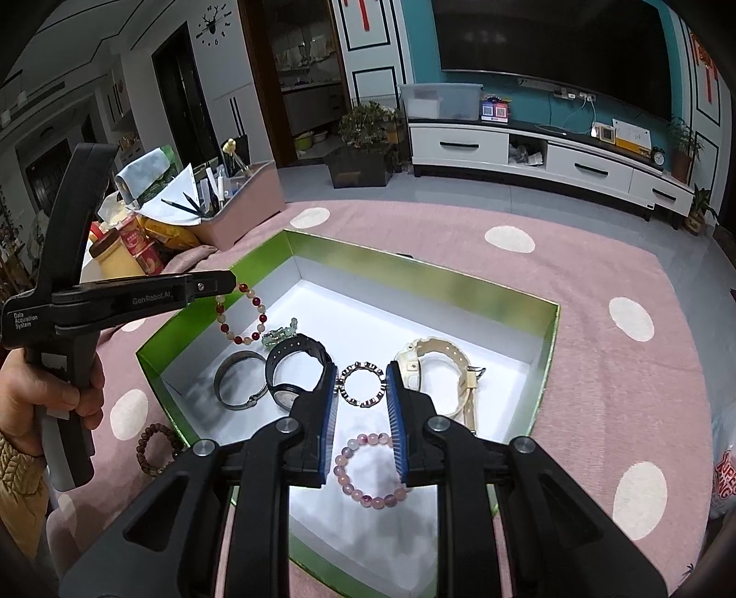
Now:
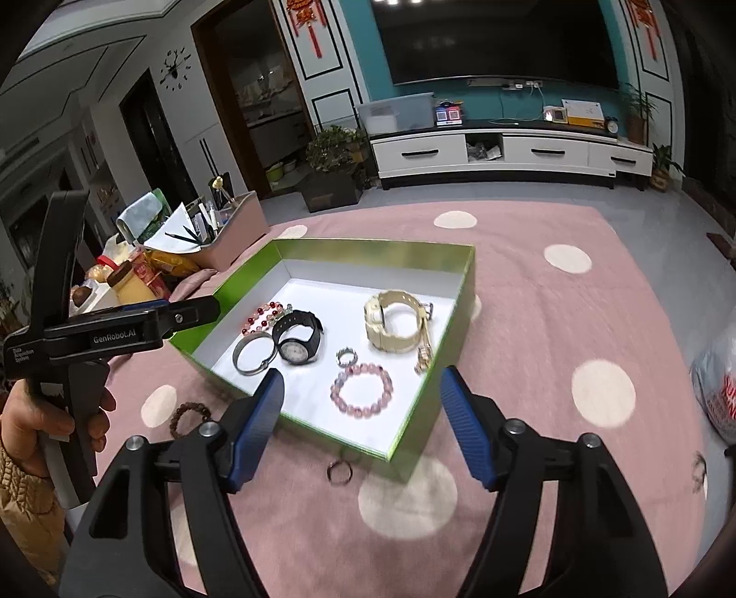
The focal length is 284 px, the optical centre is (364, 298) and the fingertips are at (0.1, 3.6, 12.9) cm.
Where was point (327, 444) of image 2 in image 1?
[310, 561]
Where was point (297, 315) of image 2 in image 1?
[302, 341]
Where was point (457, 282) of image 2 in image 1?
[527, 347]
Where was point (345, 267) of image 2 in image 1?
[370, 282]
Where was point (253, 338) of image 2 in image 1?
[243, 357]
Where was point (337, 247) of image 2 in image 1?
[364, 256]
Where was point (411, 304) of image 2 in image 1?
[455, 358]
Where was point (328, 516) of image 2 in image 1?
out of view
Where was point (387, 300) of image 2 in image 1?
[425, 348]
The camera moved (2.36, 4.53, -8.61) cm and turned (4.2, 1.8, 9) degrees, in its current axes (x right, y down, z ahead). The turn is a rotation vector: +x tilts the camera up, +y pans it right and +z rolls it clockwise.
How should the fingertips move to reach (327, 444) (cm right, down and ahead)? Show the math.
Same point in image 1: (310, 561)
Lens distortion: too large to triangulate
Depth by eye ≈ 17.5 cm
Right of the camera ≈ -2.5 cm
Down from the camera ≈ 10.0 cm
Offset = (right, down, depth) − fingertips = (-2.5, 10.0, 17.5) − (0.1, 3.6, 12.9) = (-2.6, 6.4, 4.6) cm
Between the fingers? no
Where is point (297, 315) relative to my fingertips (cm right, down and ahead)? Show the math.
Same point in image 1: (302, 341)
Lens distortion: small
Without the rotation = (302, 341) rotated by (-4.2, -1.8, -9) degrees = (301, 373)
Disparity in y = 373 − 315 = 58 px
Pixels from centre = 373 − 298 = 75 px
Depth = (focal length × move down − pixels from centre × move ahead) ÷ disparity = (284 × 4.53 − 75 × (-8.61)) ÷ 58 = (1286.52 − (-645.75)) ÷ 58 = 1932.27 ÷ 58 = 33.3 cm
Right of the camera = (x − centre x) × depth ÷ focal length = (297 − 364) × 33.3 ÷ 284 = -7.9 cm
Down from the camera = (y − centre y) × depth ÷ focal length = (315 − 298) × 33.3 ÷ 284 = 2.0 cm
Offset = (right, down, depth) − fingertips = (-7.9, 2.0, 33.3) − (0.1, 3.6, 12.9) = (-8.0, -1.6, 20.4) cm
Between the fingers? no
